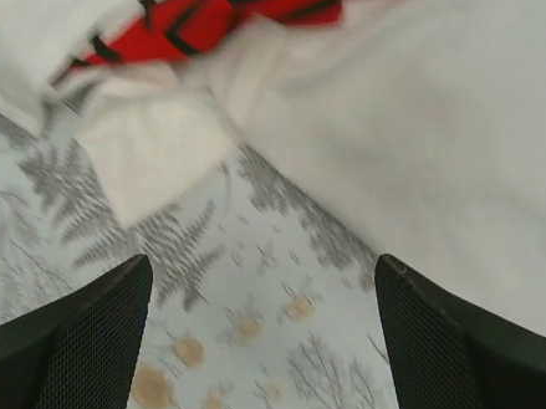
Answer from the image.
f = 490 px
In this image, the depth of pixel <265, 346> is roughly 292 mm.
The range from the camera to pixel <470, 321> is 93 mm.
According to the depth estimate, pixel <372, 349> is 276 mm from the camera.
